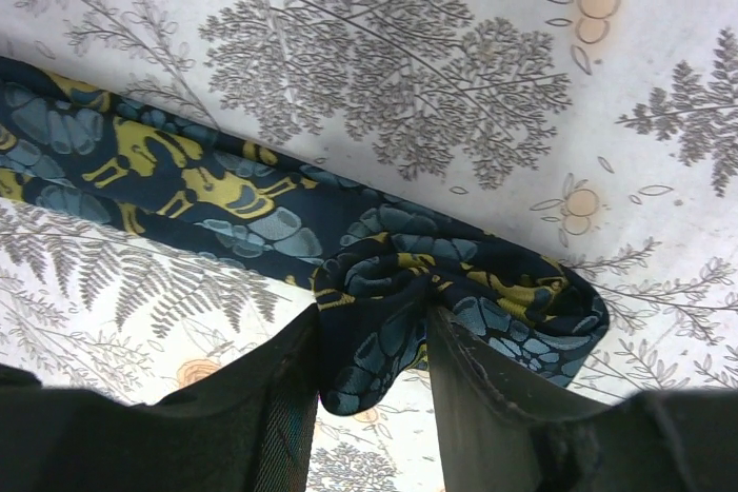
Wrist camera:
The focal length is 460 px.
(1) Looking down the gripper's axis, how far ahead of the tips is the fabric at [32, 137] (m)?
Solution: 0.061
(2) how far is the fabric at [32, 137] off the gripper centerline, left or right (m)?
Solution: left 0.129
